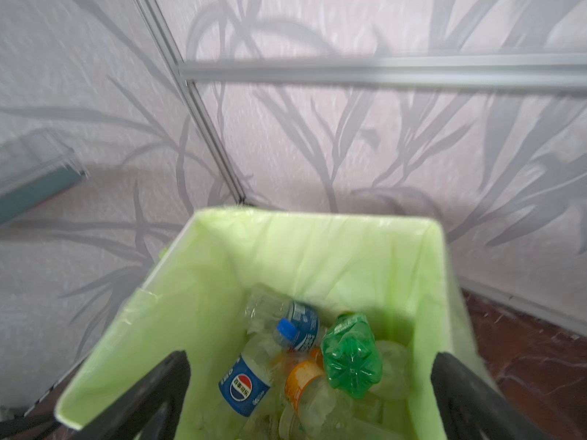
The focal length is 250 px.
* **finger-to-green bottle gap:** 8.2 in
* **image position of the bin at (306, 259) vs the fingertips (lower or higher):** higher
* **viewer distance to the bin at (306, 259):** 13.2 in
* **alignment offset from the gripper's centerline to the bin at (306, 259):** right by 0.1 in, down by 4.1 in
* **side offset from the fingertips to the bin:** right by 0.1 in
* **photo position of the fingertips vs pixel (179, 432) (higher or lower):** higher
